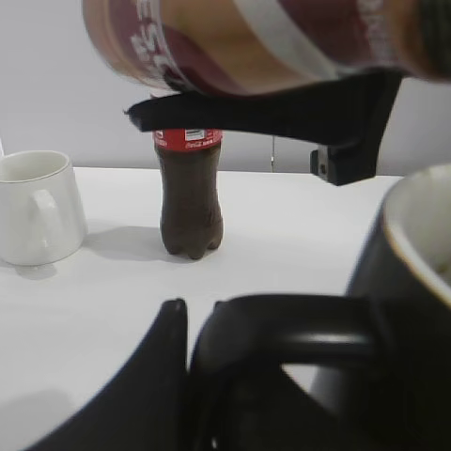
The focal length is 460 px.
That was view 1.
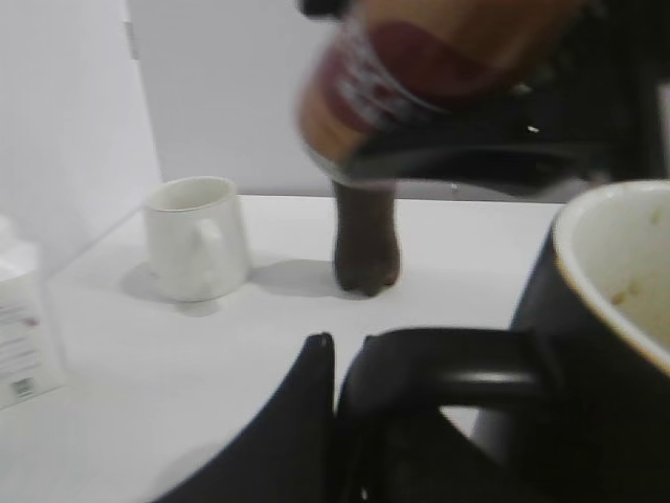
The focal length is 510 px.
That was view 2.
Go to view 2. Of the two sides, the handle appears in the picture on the right.
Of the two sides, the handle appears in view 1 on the left.
